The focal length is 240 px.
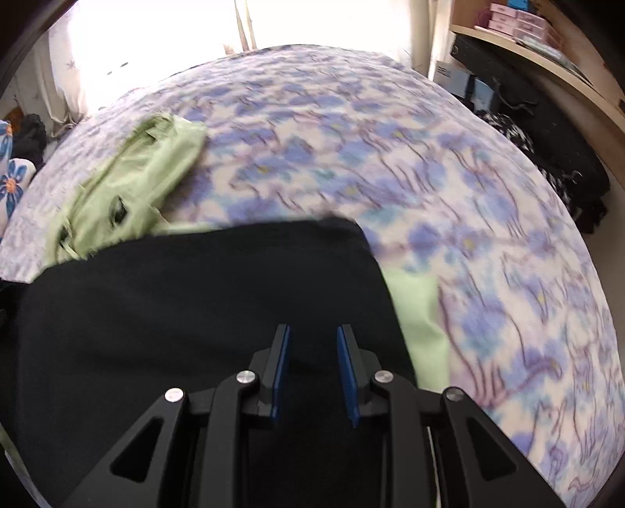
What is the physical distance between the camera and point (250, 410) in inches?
2.53

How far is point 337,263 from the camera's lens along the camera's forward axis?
158 mm

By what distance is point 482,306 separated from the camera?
0.148m

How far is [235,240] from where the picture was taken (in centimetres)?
16.4

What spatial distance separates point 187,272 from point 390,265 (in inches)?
5.84

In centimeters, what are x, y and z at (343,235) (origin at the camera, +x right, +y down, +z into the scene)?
(2.2, -2.5, 17.0)

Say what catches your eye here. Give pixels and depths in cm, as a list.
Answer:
- purple floral cover (449,187): 21.4 cm

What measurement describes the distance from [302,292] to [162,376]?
106 mm

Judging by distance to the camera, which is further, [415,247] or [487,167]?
[487,167]

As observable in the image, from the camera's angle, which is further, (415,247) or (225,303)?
(415,247)

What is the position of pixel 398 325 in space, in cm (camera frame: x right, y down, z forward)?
(5.1, 3.3, 13.4)

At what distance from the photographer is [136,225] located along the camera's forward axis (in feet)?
0.570

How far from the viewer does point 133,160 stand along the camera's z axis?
0.225 metres

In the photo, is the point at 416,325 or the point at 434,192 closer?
the point at 416,325

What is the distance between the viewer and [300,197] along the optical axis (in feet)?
0.706

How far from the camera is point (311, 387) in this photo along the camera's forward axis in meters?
0.117

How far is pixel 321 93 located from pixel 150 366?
44.5cm

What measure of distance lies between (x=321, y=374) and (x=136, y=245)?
0.585 ft
